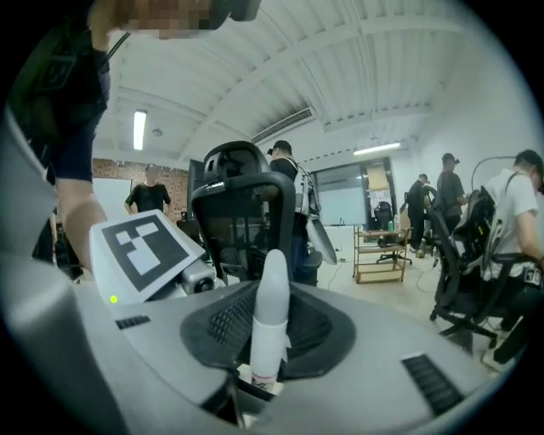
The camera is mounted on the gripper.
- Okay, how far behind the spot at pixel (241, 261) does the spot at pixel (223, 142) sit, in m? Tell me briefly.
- Approximately 2.23 m.
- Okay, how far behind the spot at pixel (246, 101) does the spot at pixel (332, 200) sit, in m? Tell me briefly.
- Approximately 2.15 m.
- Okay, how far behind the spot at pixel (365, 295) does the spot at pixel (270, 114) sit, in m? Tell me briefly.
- Approximately 0.91 m.
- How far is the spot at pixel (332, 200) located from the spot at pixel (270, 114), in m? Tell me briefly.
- roughly 3.03 m
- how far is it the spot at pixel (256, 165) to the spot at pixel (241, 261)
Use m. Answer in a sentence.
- I get 0.41 m.
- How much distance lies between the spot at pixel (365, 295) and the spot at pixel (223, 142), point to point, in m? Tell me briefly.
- Around 3.91 m.
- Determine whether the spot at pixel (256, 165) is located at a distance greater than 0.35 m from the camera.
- yes
